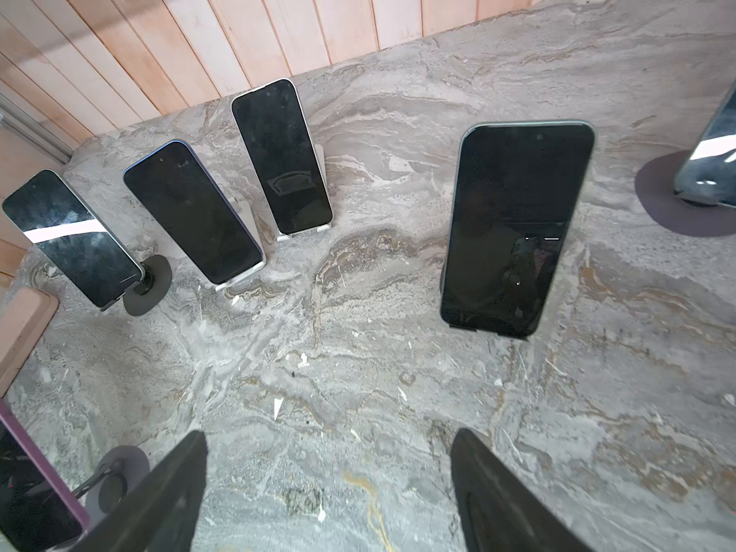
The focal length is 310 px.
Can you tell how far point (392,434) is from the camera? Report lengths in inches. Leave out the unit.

11

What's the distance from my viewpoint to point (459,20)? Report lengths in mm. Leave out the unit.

450

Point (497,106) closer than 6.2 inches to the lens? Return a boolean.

false

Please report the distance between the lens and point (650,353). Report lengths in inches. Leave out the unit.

11

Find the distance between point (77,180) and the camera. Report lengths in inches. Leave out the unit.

21

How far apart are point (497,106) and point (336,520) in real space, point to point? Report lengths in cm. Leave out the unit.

44

